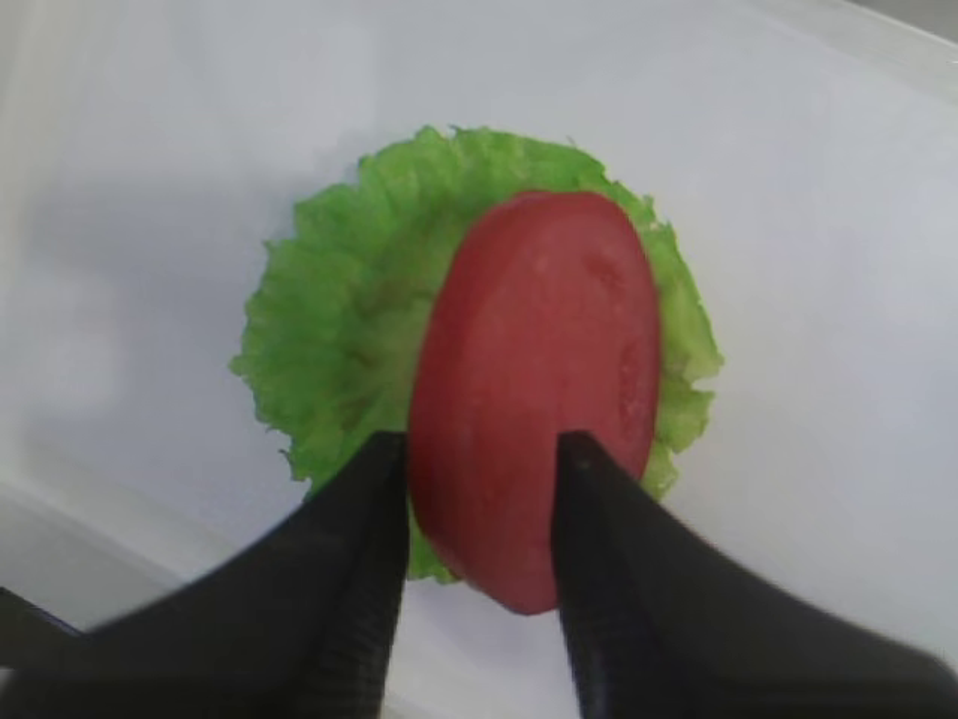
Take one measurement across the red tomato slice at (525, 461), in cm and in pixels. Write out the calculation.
Actual size ≈ 7.0 cm
Endpoints: (503, 606), (567, 193)
Apparent size = √((567 − 503)² + (606 − 193)²) = 418 px
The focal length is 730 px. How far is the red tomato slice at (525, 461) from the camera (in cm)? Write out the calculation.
Depth = focal length × actual size ÷ apparent size = 730 × 7.0 ÷ 418 = 12.2 cm
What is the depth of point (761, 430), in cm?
19.4
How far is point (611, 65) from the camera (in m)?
0.188
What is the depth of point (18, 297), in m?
0.231
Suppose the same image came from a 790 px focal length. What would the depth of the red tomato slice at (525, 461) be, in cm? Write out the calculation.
Depth = focal length × actual size ÷ apparent size = 790 × 7.0 ÷ 418 = 13.2 cm
